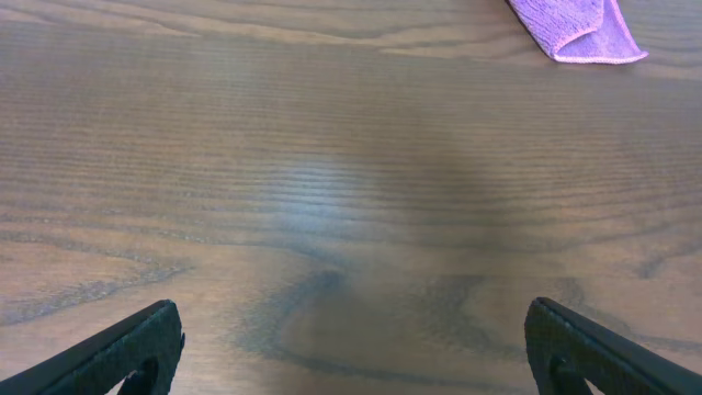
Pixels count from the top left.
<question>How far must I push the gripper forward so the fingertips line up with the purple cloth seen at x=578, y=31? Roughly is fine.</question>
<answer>26 cm</answer>
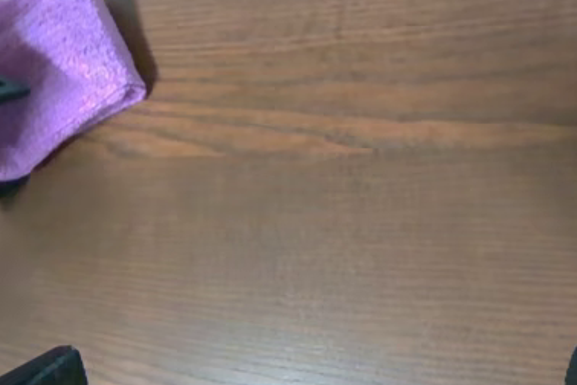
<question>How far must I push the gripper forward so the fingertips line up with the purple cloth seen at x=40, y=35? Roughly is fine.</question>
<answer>32 cm</answer>
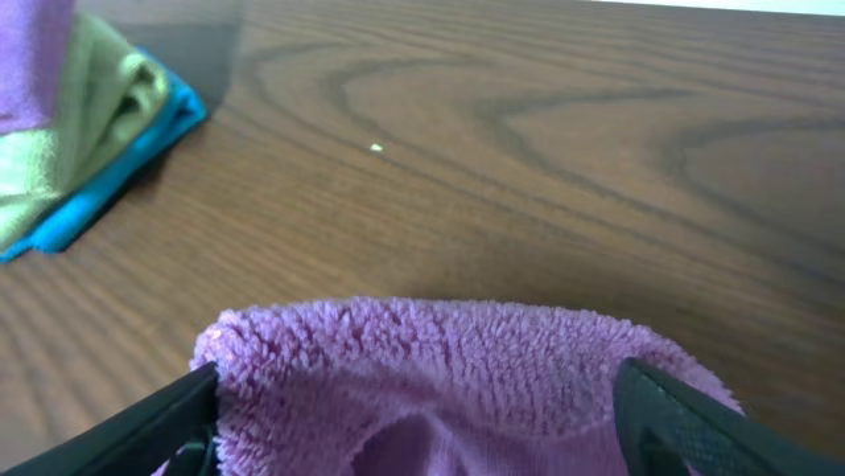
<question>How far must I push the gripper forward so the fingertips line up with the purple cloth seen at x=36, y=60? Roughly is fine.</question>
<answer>17 cm</answer>
